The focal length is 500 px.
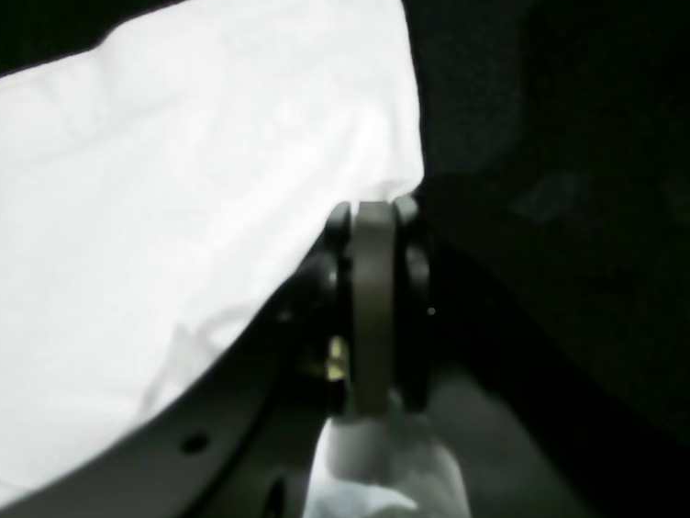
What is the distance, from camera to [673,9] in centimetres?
9.6

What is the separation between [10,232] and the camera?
14.7cm

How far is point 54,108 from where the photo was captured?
0.141 m

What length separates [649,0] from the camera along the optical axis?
9.7cm

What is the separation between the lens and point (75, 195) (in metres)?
0.141

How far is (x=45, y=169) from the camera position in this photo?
143 mm

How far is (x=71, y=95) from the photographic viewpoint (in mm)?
139
